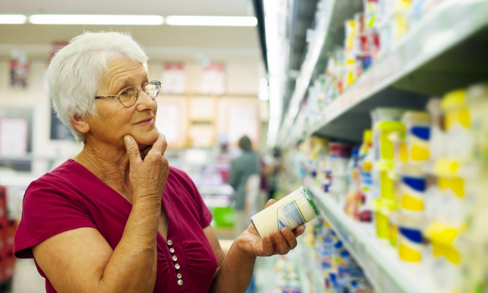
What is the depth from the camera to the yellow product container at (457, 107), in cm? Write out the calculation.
Edges: (459, 89), (464, 127)
Real size across the line of sight ≈ 6.0 cm
Size in the image = √((464 − 459)² + (127 − 89)²) = 38 px
Focal length ≈ 390 px
Depth = focal length × real size ÷ size in the image = 390 × 6.0 ÷ 38 = 61.6 cm
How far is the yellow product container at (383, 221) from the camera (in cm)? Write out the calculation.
Edges: (385, 198), (385, 239)
Real size across the line of sight ≈ 10.4 cm
Size in the image = 239 − 198 = 41 px
Depth = focal length × real size ÷ size in the image = 390 × 10.4 ÷ 41 = 98.9 cm
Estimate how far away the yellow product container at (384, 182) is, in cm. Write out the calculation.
Edges: (384, 159), (384, 198)
Real size across the line of sight ≈ 10.0 cm
Size in the image = 198 − 159 = 39 px
Depth = focal length × real size ÷ size in the image = 390 × 10.0 ÷ 39 = 100.0 cm
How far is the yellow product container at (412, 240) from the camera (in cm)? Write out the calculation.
Edges: (411, 211), (411, 262)
Real size across the line of sight ≈ 10.5 cm
Size in the image = 262 − 211 = 51 px
Depth = focal length × real size ÷ size in the image = 390 × 10.5 ÷ 51 = 80.3 cm
